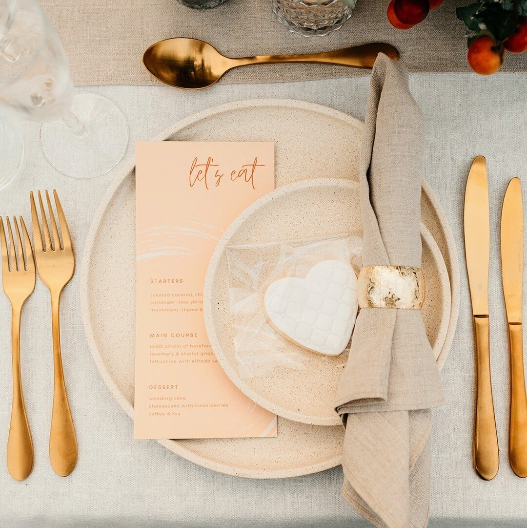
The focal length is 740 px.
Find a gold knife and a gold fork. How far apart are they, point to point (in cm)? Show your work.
Gold knife: pixel (480, 314), depth ≈ 52.9 cm
Gold fork: pixel (55, 281), depth ≈ 54.4 cm
Gap in the image plane ≈ 31.0 cm
Depth gap = 54.4 - 52.9 = 1.5 cm
Distance = sqrt(gap in the image plane^2 + depth gap^2) = sqrt(31.0^2 + 1.5^2) = 31.0 cm
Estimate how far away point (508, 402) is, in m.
0.531
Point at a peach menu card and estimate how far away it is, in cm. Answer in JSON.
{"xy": [178, 282], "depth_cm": 53.6}
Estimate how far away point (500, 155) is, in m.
0.543
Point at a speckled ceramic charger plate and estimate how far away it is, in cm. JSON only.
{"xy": [117, 271], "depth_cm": 54.0}
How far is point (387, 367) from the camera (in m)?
0.471
